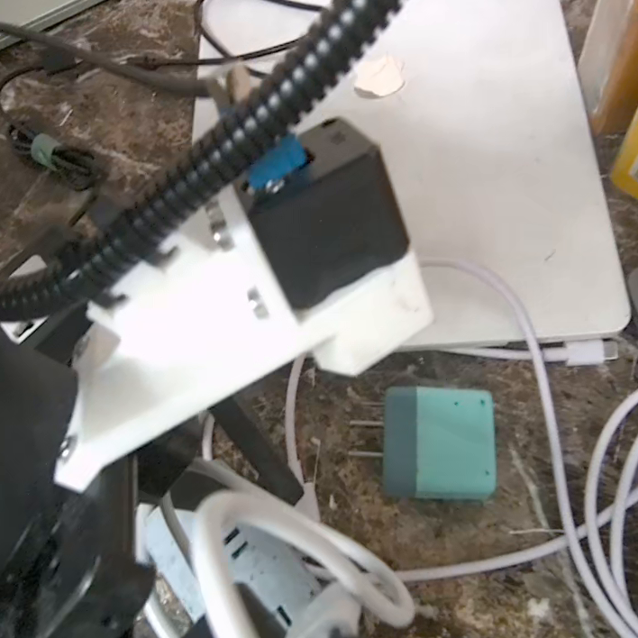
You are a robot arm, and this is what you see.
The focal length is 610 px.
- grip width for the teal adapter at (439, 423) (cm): 4.5
